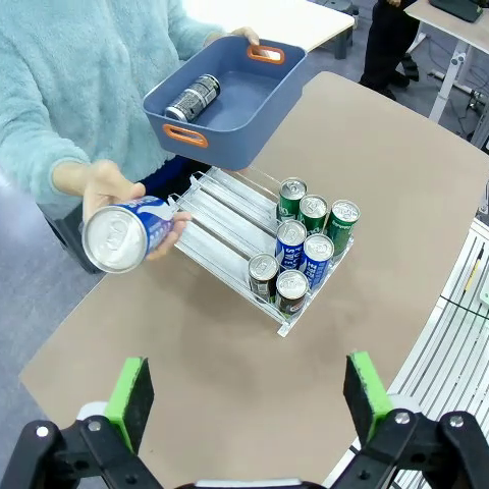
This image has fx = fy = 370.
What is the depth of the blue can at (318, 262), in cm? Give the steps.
True span ≈ 4.6 cm
Endpoints: (302, 259), (329, 264)
Span in pixels = √((329 − 302)² + (264 − 259)²) = 27 px
Depth = focal length × true span / span in pixels = 370 × 4.6 / 27 = 63.0 cm
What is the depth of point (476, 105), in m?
2.275
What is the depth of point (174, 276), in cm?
74.4
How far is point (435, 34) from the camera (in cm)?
281.9
